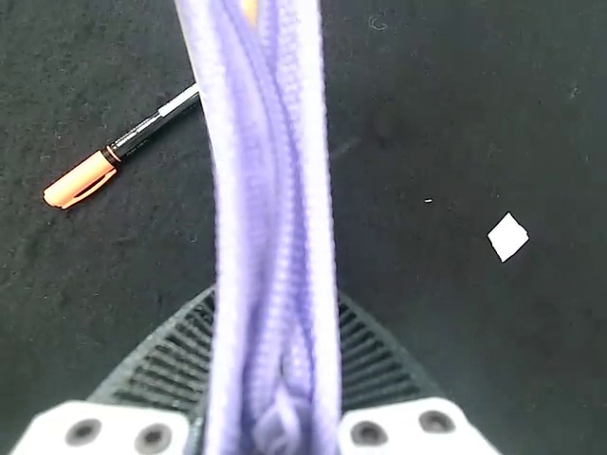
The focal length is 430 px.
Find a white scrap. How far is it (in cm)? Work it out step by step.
Position in the image: (508, 237)
Edge pixels: (495, 249), (519, 224)
Span in the image = √((519 − 495)² + (249 − 224)²) = 35 px
Real span ≈ 2.2 cm
Distance from the camera = focal length × real span ÷ span in the image = 430 × 2.2 ÷ 35 = 27.0 cm
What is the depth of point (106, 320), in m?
0.25
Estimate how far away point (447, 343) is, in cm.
26.2
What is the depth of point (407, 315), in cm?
26.0
